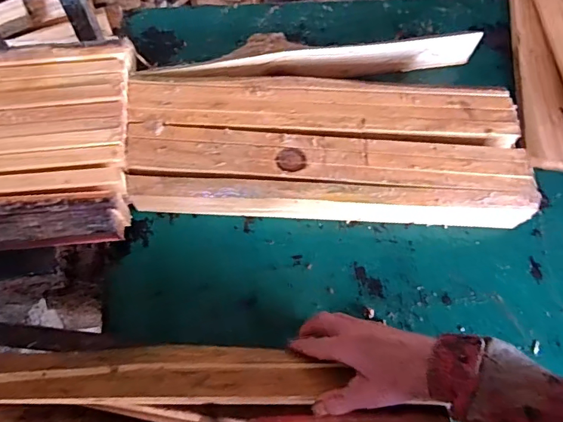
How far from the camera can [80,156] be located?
509 mm

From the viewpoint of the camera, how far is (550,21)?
69.2cm

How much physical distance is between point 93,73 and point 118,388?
38.3 centimetres

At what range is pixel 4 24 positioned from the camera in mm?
950

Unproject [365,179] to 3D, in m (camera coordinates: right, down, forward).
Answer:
(0.102, -0.039, 0.543)

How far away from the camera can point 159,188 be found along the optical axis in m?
0.542

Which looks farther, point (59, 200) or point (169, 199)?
point (169, 199)

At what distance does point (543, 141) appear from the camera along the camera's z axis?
634mm

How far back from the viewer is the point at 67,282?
0.563 m

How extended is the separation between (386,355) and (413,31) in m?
0.547

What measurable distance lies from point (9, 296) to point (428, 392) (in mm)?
519

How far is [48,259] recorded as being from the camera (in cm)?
54.2

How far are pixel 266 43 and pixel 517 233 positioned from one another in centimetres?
42.7

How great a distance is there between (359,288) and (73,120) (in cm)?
41.2

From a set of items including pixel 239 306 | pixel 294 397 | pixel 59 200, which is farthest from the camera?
pixel 239 306

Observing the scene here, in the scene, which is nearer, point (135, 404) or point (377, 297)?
point (135, 404)

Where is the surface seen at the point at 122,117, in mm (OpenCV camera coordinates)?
(-199, -117, 547)

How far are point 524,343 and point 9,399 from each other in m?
0.580

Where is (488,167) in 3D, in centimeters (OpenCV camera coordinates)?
(25.2, -5.3, 55.2)

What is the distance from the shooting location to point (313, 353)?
17.67 inches

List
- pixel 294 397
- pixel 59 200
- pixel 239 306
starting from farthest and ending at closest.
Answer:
pixel 239 306 > pixel 59 200 > pixel 294 397

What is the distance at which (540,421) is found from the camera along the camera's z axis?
1.161 ft

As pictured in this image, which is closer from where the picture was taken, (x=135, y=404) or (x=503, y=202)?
(x=135, y=404)
